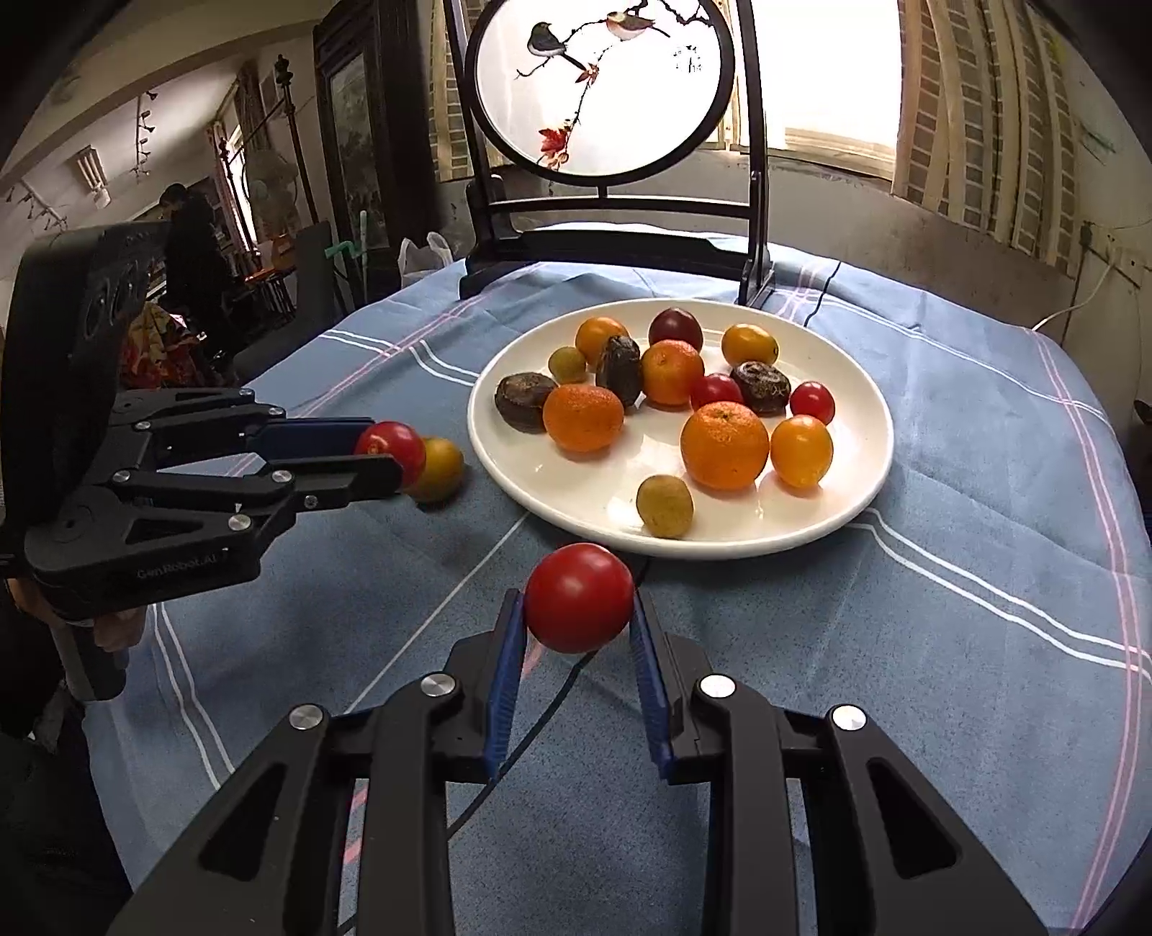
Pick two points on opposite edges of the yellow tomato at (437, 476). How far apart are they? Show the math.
True size ≈ 3.8 cm
Opposite edges: (430, 504), (448, 440)
Apparent size = √((448 − 430)² + (504 − 440)²) = 66 px
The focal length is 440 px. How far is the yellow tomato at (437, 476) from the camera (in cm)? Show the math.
Depth = focal length × true size / apparent size = 440 × 3.8 / 66 = 25.3 cm
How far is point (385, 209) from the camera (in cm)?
128.8
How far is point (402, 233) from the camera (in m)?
1.336
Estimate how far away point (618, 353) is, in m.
0.256
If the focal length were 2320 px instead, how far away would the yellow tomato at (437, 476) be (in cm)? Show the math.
Depth = focal length × true size / apparent size = 2320 × 3.8 / 66 = 133.6 cm
